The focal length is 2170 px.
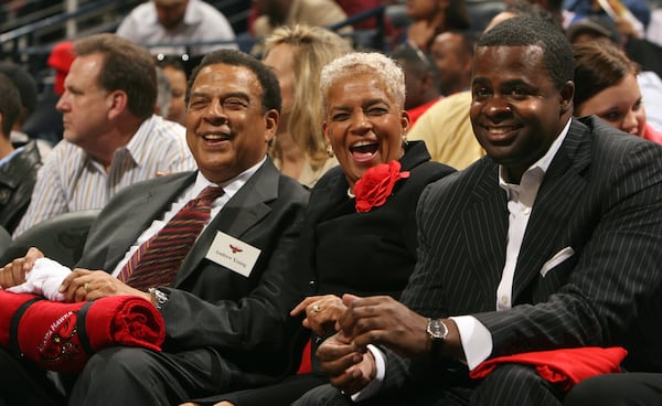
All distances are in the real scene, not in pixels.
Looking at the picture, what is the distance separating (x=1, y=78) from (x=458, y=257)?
221 inches

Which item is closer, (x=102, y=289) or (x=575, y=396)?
(x=575, y=396)

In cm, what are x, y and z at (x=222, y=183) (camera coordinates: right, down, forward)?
(-41, -7, 807)

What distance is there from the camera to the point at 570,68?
5.92 m

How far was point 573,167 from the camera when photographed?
226 inches

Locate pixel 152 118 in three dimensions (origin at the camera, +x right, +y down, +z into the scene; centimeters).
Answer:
(-84, -40, 1021)

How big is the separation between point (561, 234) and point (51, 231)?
313cm

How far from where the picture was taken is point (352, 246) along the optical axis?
22.7 ft

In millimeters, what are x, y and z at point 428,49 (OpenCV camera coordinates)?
(642, -1012, 14242)

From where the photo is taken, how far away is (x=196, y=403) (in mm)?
6555

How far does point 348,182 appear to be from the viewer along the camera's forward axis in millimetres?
7531

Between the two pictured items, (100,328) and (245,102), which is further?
(245,102)

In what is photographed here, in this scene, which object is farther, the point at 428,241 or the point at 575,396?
the point at 428,241

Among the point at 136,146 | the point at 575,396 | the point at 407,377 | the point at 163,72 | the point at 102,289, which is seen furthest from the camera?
the point at 163,72

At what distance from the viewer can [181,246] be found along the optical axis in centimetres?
773

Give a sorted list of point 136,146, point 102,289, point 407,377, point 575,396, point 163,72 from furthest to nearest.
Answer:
point 163,72 → point 136,146 → point 102,289 → point 407,377 → point 575,396

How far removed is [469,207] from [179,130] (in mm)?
4155

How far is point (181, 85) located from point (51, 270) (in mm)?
6615

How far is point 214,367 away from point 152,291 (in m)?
0.34

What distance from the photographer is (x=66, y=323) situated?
21.9 feet

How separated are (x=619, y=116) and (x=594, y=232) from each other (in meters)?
2.36

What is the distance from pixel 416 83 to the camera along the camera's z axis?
450 inches

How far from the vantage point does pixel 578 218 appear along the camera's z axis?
558 cm
